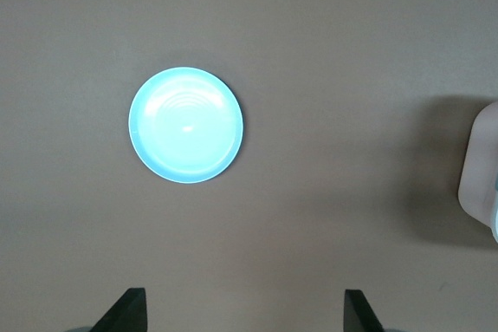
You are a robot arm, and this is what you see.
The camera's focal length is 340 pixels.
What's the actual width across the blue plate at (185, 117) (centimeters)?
18.6 centimeters
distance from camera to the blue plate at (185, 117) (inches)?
21.8 inches
